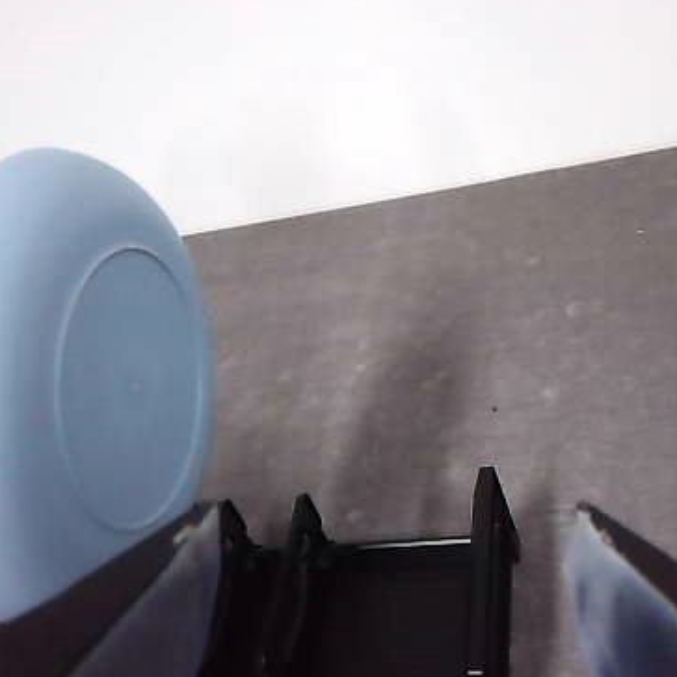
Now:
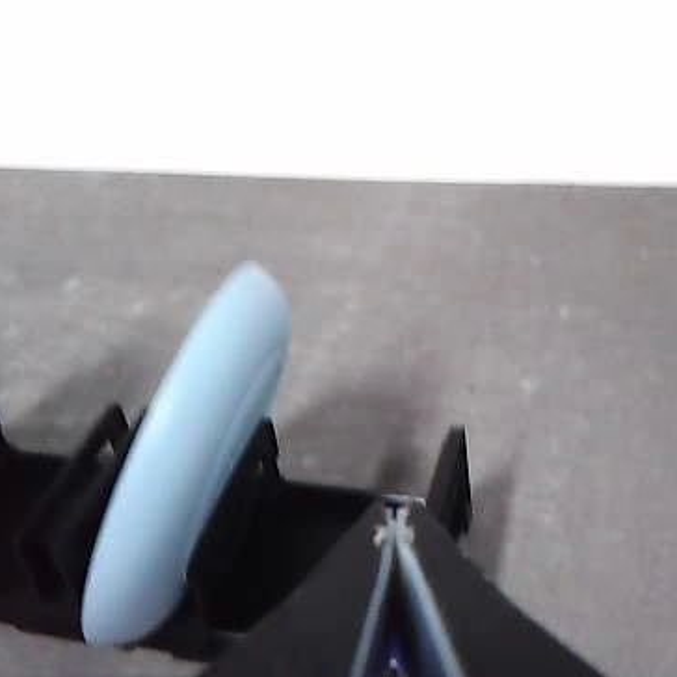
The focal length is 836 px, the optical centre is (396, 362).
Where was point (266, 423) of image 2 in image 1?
[304, 500]
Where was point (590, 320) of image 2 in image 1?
[598, 314]
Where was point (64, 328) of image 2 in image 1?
hidden
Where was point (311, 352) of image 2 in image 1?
[333, 401]
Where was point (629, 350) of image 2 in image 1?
[642, 338]
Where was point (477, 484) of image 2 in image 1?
[519, 510]
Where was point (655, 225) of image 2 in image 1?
[644, 198]
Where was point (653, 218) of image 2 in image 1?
[641, 190]
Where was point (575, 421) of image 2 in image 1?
[603, 424]
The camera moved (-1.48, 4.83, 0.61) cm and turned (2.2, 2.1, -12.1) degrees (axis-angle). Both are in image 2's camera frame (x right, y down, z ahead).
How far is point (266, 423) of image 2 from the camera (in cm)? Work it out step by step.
Same point in image 1: (304, 500)
Lens distortion: small
Without the rotation = (304, 500) rotated by (-2.2, -2.1, 12.1) degrees = (242, 508)
Shift in y = 508 - 423 = 85 px
Pixels from centre = 508 - 362 = 146 px
Depth = (focal length * move down - pixels from centre * move ahead) / shift = (836 * 4.83 - 146 * 0.61) / 85 = (4037.88 - 89.06) / 85 = 3948.82 / 85 = 46.5 cm
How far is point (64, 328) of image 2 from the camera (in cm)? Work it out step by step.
Same point in image 1: hidden, so can't triangulate
Estimated depth ~ 68.0 cm
